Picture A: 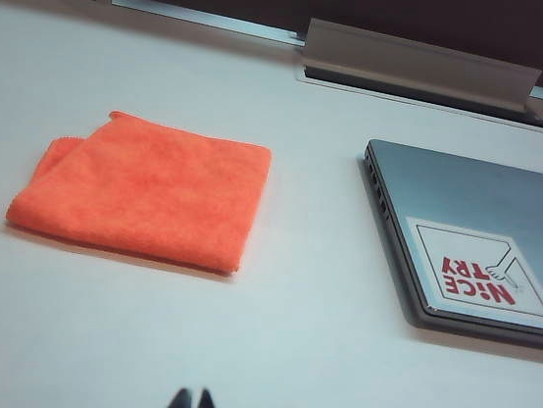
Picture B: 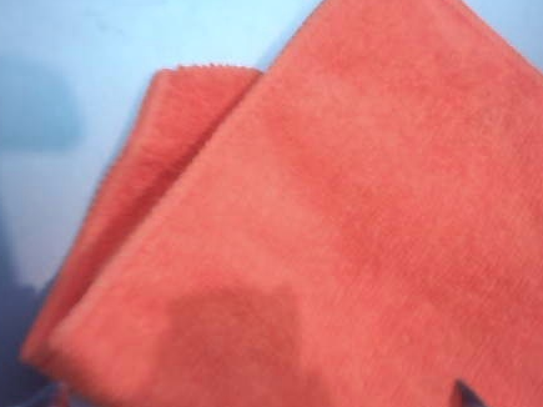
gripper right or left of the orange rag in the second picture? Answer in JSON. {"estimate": "left"}
